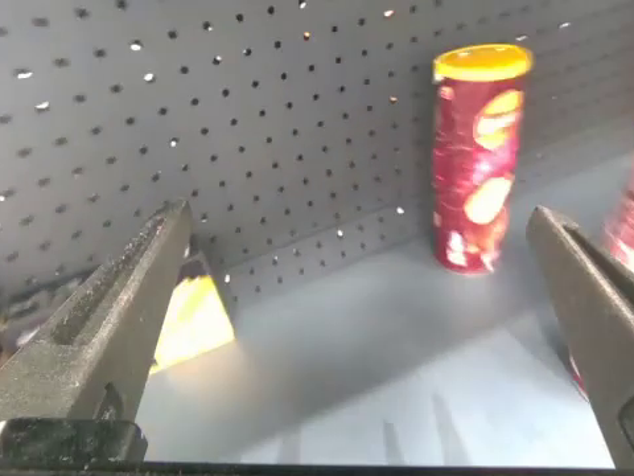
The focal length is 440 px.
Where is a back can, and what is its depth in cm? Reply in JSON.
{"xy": [476, 158], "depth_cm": 36.8}
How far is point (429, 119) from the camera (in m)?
0.433
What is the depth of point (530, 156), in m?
0.520
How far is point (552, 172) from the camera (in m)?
0.551
